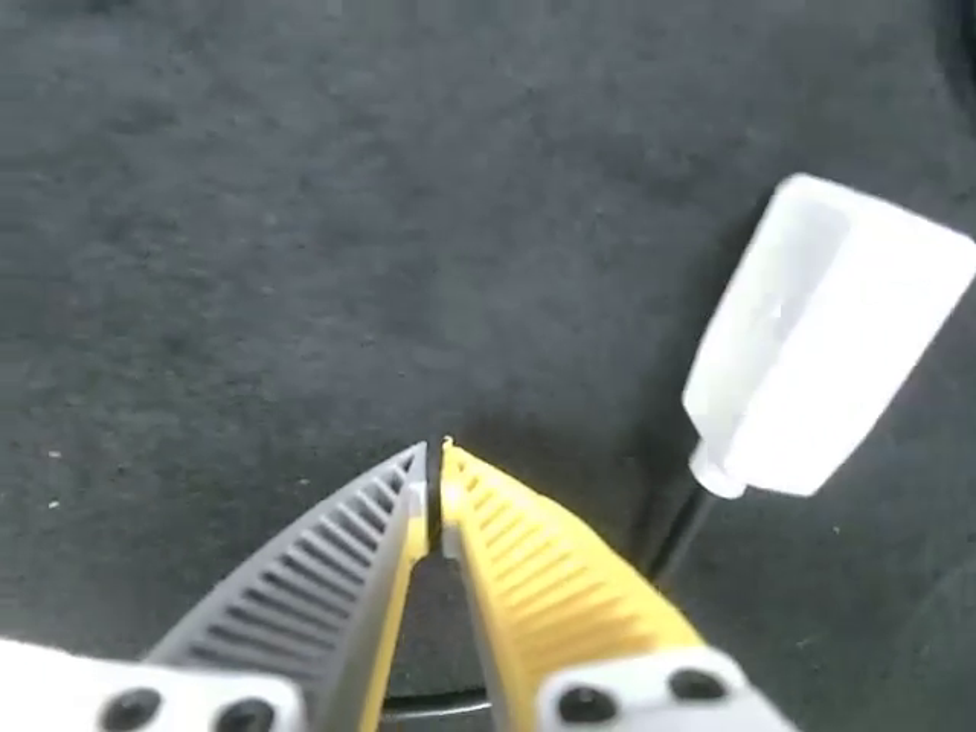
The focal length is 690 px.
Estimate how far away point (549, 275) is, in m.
0.131
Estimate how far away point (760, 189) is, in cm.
12.5
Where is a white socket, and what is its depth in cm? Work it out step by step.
Position in the image: (824, 359)
Edge pixels: (719, 303), (896, 393)
Size in pixels = sqrt((896 - 719)**2 + (393 - 303)**2) = 199 px
Real size ~ 3.2 cm
Distance = focal length * real size / size in pixels = 690 * 3.2 / 199 = 11.1 cm
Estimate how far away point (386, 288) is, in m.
0.132
